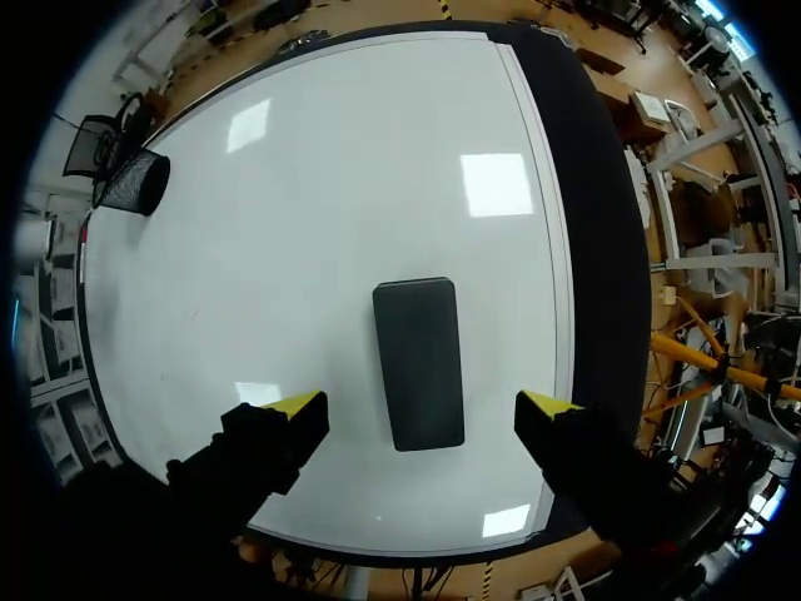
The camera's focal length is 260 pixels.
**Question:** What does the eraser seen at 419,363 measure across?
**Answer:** 4.6 centimeters.

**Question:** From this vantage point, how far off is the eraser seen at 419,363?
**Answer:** 15.0 centimeters.

